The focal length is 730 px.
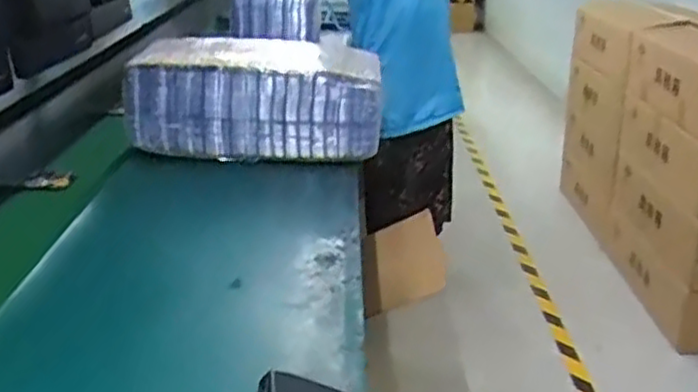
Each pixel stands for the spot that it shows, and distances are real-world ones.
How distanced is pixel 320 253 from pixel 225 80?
35.3 cm

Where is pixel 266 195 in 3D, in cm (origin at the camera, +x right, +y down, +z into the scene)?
(-11.4, -0.1, 100.4)

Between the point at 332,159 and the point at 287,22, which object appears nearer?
the point at 332,159

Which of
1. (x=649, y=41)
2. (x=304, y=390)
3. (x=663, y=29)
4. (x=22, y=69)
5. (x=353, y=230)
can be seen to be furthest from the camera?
(x=663, y=29)

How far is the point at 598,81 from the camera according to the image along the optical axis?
2.588 meters

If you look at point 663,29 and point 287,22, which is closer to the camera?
point 287,22

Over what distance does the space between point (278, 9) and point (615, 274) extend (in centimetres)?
136.1

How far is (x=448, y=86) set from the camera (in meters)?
2.040

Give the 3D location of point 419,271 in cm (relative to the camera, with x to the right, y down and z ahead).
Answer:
(18.1, 19.4, 187.3)

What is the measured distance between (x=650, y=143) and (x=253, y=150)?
5.552ft

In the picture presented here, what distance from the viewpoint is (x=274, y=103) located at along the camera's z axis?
3.581ft

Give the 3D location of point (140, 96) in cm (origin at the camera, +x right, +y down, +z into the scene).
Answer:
(-31.3, -14.9, 109.6)

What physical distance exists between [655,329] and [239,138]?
159.8cm

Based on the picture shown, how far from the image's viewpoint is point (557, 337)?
2.242 metres

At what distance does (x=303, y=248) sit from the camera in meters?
0.877

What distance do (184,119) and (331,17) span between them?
42.94 inches

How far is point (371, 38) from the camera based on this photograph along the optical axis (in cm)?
198.4

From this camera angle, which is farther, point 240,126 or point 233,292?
point 240,126

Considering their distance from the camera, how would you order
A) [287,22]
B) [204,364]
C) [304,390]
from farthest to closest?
[287,22] > [204,364] > [304,390]

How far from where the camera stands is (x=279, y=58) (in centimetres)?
119.9

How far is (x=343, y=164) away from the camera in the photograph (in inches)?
45.11

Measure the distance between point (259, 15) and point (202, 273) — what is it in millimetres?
1095

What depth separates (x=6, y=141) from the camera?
1.534 meters
